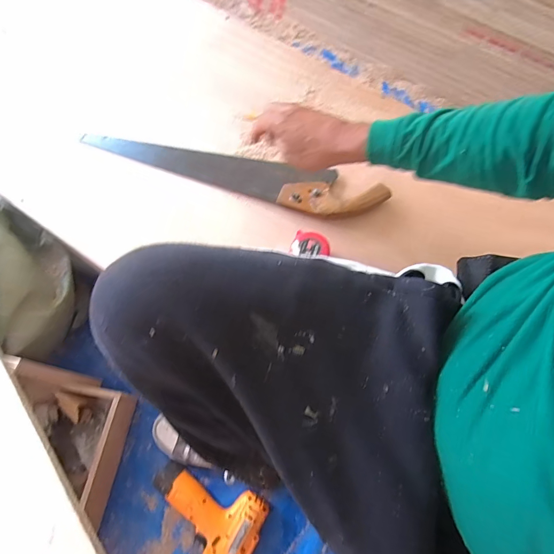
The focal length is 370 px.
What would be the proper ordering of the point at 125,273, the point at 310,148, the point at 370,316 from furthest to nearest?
the point at 310,148 > the point at 370,316 > the point at 125,273

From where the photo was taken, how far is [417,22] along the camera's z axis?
90.8 centimetres

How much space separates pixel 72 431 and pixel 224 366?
1.749 feet

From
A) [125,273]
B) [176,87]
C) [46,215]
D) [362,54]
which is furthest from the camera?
[362,54]

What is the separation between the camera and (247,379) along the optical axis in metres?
0.306

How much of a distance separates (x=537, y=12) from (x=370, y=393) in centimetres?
90.8

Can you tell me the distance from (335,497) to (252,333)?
6.12 inches

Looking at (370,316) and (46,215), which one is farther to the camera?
(46,215)

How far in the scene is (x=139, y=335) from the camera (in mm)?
287

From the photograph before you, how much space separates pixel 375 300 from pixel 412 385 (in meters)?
0.086

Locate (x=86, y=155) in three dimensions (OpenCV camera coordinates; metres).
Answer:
(-0.346, -0.221, 0.664)

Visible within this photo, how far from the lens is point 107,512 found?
639mm

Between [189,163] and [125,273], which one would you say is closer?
[125,273]

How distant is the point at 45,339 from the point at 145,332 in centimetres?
43.1

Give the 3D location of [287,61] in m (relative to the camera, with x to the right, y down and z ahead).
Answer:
(0.022, -0.452, 0.766)

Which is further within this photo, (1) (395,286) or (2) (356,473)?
(1) (395,286)

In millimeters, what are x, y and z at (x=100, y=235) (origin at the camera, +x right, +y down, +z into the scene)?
(-300, -71, 621)

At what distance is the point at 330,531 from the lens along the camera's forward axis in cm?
31.1

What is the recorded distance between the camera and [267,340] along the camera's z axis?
0.317m

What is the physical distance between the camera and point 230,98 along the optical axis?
0.762m

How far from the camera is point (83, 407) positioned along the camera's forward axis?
64.4 cm

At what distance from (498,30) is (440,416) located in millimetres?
922

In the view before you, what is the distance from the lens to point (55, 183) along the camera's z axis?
649 millimetres
